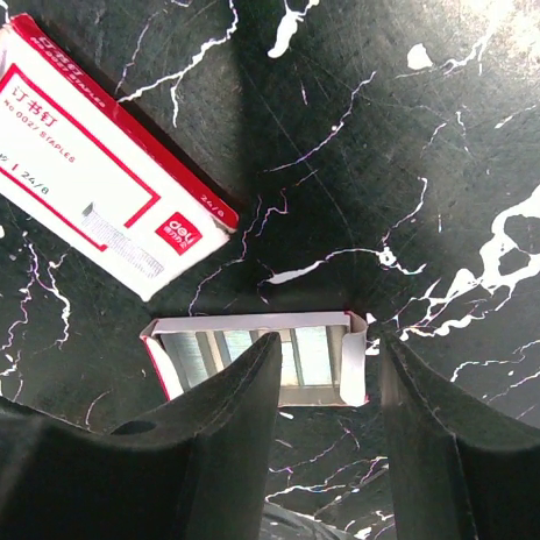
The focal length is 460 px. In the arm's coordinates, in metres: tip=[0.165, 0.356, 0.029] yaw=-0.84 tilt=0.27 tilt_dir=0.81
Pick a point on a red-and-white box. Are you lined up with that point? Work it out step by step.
Red-and-white box: pixel (51, 142)
Where the gripper would land: (329, 330)
Offset right in the image ≈ -0.069 m
Offset up in the image ≈ 0.066 m
Image right, in the arm's axes = (cos(yaw), sin(yaw)) = (cos(-0.84), sin(-0.84)) = (0.667, -0.745)
Image up, in the arm's axes = (-sin(yaw), cos(yaw)) = (0.745, 0.667)
Move = offset right × image right + offset up × image up = -0.069 × (0.667, -0.745) + 0.066 × (0.745, 0.667) = (0.003, 0.095) m
Goal = tip + move = (0.165, 0.356) + (0.003, 0.095) = (0.168, 0.451) m
Length of the move = √(0.003² + 0.095²) = 0.095 m
Lined up (within 0.02 m)? 0.095 ≥ 0.02, so no
